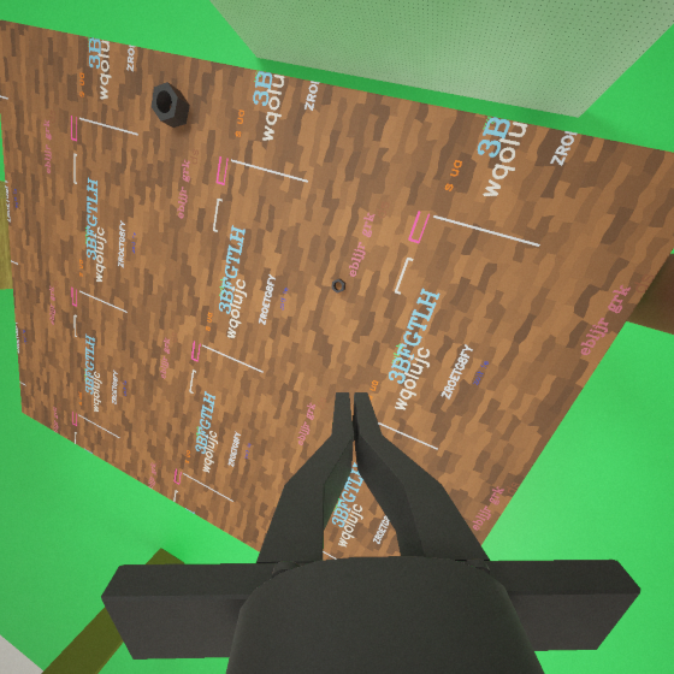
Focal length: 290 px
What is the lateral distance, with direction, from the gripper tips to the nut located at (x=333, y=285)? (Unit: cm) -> 0.3 to the left
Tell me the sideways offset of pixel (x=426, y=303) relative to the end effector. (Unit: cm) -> 10.8 to the right
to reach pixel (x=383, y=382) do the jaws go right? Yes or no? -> yes
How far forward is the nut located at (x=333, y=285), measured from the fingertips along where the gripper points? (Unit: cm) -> 26.7
